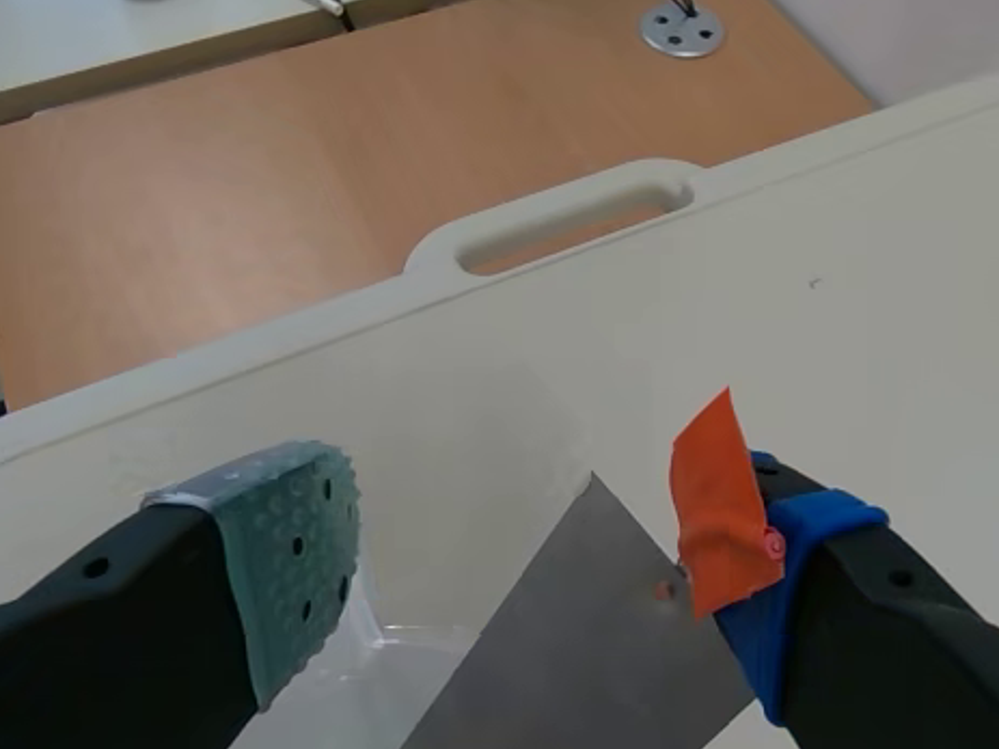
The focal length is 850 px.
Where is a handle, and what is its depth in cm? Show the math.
Pixel: (512, 225)
Edges: (408, 261), (699, 172)
Size in the image = sqrt((699 - 408)^2 + (261 - 172)^2) = 304 px
True size ≈ 13.0 cm
Distance from the camera = focal length * true size / size in the image = 850 * 13.0 / 304 = 36.3 cm
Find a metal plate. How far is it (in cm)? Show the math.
Pixel: (680, 35)
Edges: (641, 23), (723, 39)
Size in the image = sqrt((723 - 641)^2 + (39 - 23)^2) = 84 px
True size ≈ 7.6 cm
Distance from the camera = focal length * true size / size in the image = 850 * 7.6 / 84 = 76.9 cm
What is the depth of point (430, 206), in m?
0.65
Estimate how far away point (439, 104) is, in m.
0.70
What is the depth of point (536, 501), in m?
0.29
